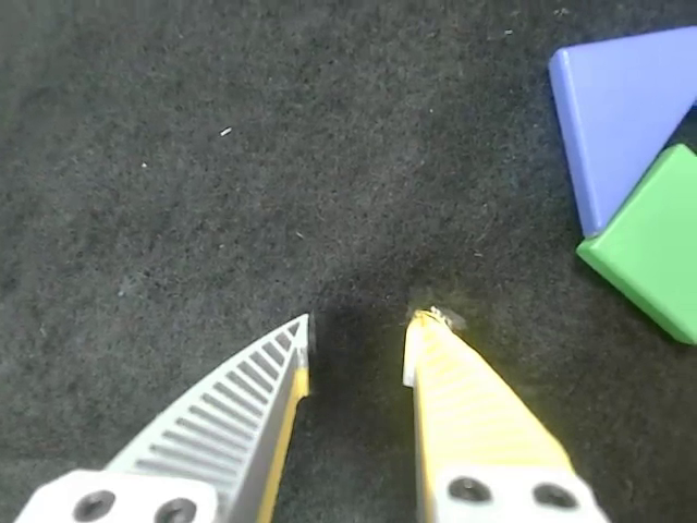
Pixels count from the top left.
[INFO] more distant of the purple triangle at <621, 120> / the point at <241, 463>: purple triangle at <621, 120>
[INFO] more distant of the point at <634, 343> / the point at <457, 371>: point at <634, 343>
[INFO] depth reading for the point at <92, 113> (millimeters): 136
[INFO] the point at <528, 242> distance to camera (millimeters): 129
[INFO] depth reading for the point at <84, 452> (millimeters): 135
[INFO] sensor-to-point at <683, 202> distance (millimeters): 118
